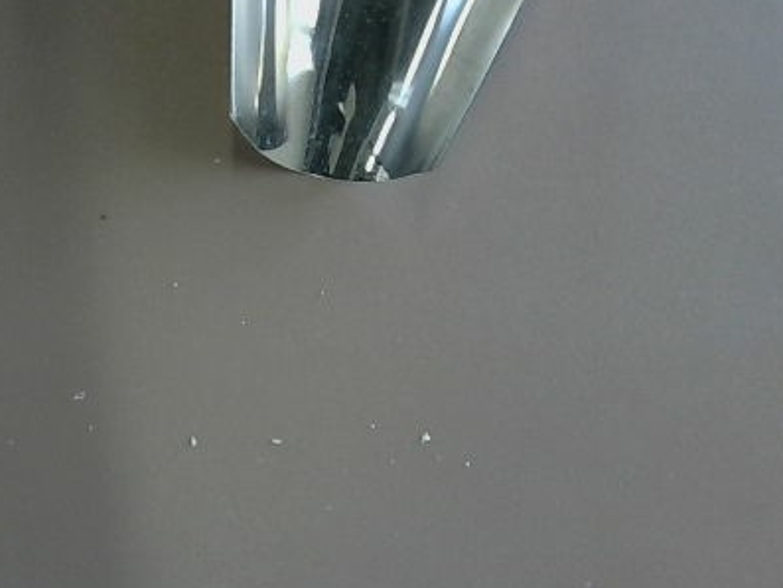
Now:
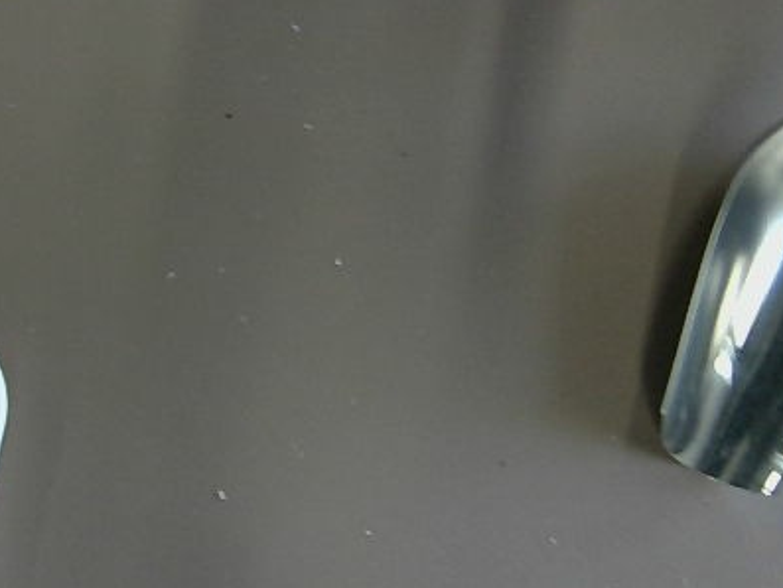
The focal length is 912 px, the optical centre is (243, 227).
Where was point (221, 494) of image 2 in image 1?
out of view
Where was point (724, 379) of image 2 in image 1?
[305, 66]
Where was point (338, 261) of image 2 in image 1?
out of view
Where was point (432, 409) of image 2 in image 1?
[15, 175]
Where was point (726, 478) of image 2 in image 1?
[335, 172]
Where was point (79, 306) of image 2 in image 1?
out of view
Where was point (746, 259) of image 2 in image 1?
out of view
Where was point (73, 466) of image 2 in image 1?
out of view
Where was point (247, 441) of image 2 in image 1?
out of view
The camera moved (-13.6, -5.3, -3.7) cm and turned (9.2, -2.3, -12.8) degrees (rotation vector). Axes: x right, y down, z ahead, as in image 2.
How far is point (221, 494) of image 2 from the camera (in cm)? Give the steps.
Match in image 1: out of view, so can't triangulate
Depth ~ 34.7 cm
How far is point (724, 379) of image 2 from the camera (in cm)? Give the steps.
Match in image 1: (305, 66)
Lens distortion: small
With the camera's turn undone = (305, 66) rotated by (-9.2, 2.3, 12.8) degrees = (358, 234)
Disparity in x = 358 - 724 = -366 px
Pixels from centre = 358 - 243 = 115 px
Depth = (focal length * move right - pixels from centre * move ahead) / disparity = (912 * (-13.6) - 115 * (-3.7)) / (-366) = (-12403.2 - (-425.5)) / (-366) = -11977.7 / (-366) = 32.7 cm
